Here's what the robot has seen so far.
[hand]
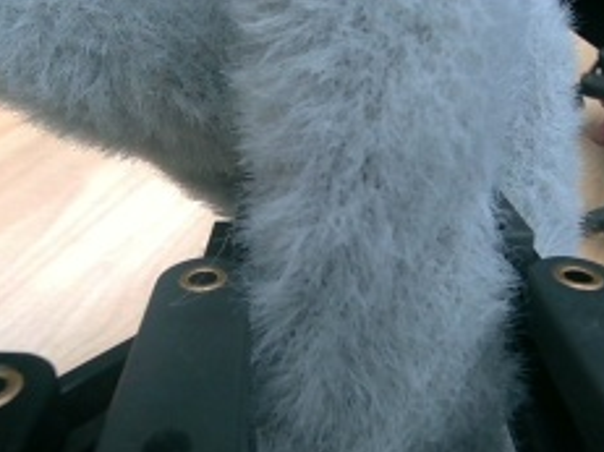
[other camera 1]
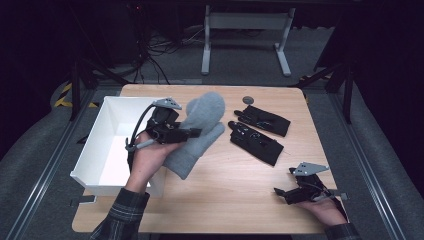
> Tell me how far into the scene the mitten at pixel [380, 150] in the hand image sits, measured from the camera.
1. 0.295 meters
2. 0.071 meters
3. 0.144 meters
2. 0.071 meters
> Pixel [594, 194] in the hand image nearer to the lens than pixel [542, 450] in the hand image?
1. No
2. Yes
1. No
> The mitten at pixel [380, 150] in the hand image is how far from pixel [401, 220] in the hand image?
0.010 meters.
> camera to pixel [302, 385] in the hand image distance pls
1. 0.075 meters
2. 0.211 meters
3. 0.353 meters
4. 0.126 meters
1. 0.075 meters
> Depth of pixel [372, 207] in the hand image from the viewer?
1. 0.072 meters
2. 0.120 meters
1. 0.072 meters
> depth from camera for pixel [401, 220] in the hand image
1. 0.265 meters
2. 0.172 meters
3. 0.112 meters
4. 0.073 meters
4. 0.073 meters
